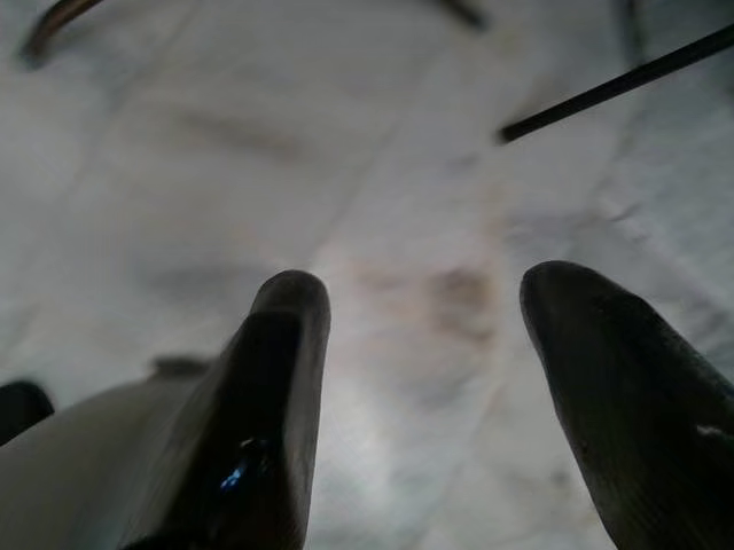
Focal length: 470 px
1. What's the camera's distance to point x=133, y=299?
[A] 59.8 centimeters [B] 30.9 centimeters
A
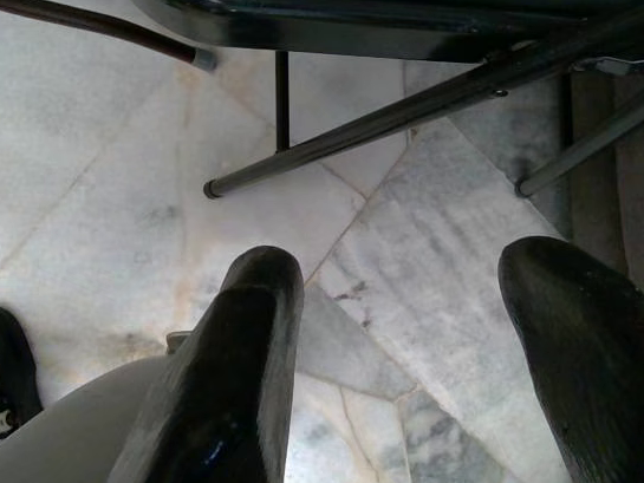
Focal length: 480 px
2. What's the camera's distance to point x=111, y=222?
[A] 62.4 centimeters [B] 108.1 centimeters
A
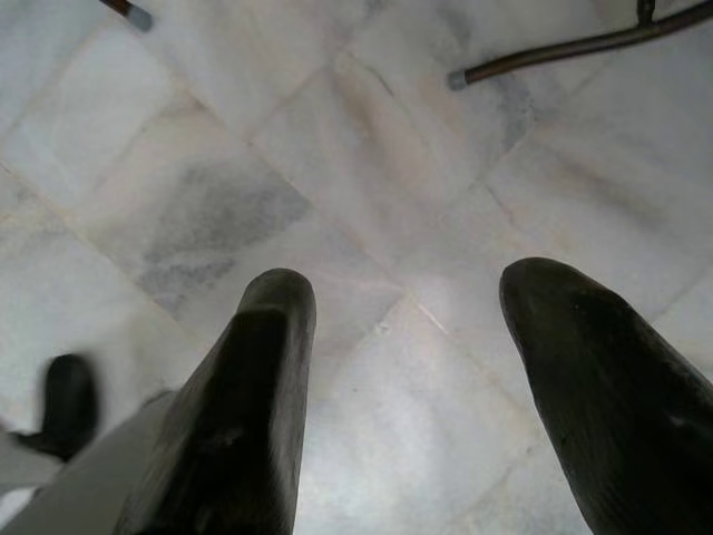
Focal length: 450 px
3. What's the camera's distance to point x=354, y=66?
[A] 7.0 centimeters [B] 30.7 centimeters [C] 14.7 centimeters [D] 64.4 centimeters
D
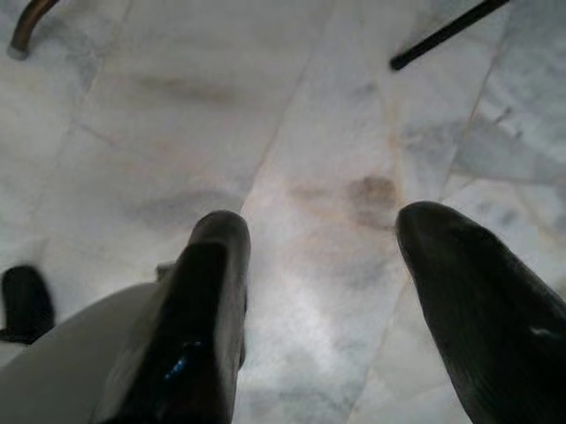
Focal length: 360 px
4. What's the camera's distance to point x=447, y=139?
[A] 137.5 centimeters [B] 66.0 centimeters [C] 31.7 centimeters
B
